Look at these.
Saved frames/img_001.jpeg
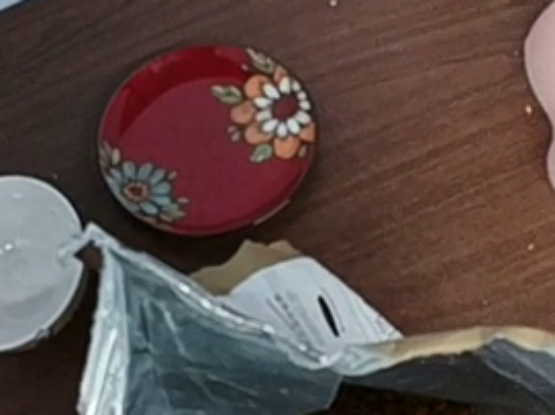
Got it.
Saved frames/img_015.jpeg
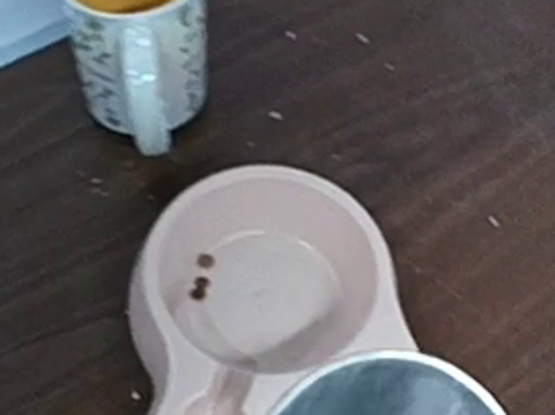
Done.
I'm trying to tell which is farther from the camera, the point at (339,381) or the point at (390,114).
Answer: the point at (390,114)
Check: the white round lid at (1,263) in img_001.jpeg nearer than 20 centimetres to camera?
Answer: no
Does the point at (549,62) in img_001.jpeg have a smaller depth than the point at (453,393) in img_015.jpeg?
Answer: no
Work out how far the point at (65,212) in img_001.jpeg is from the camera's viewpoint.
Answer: 42.1 centimetres
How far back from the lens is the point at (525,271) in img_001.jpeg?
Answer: 46.0 centimetres
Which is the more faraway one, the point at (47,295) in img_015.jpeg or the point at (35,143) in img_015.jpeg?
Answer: the point at (35,143) in img_015.jpeg
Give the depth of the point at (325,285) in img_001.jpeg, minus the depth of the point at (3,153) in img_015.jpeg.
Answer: -18.6 centimetres
